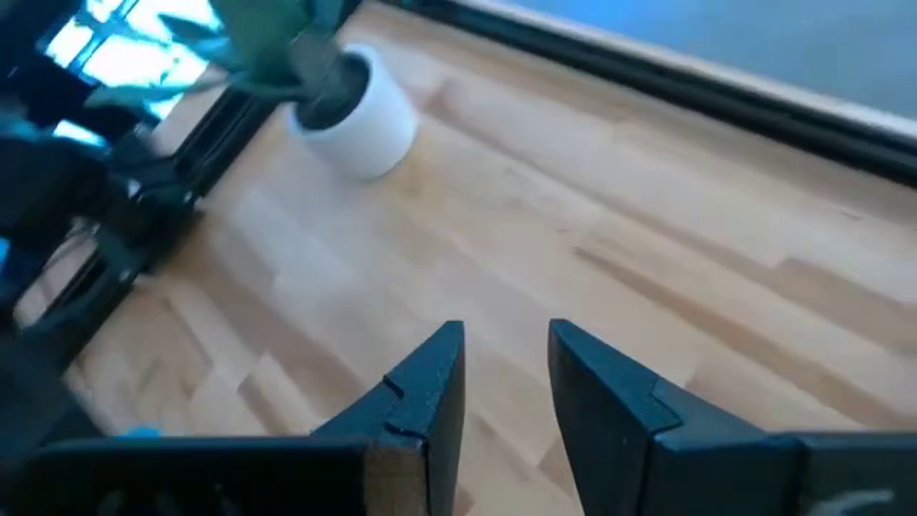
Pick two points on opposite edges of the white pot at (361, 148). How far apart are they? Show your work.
Real size: about 9.6 cm
Edge pixels: (319, 158), (394, 83)
Size in the image = sqrt((394 - 319)^2 + (158 - 83)^2) = 106 px
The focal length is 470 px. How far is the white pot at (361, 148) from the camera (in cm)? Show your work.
Distance from the camera = focal length * real size / size in the image = 470 * 9.6 / 106 = 42.6 cm
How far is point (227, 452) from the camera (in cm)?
3.4
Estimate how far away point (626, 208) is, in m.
0.345
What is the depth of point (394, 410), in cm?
6.3
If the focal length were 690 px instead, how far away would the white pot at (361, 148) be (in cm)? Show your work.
Distance from the camera = focal length * real size / size in the image = 690 * 9.6 / 106 = 62.5 cm
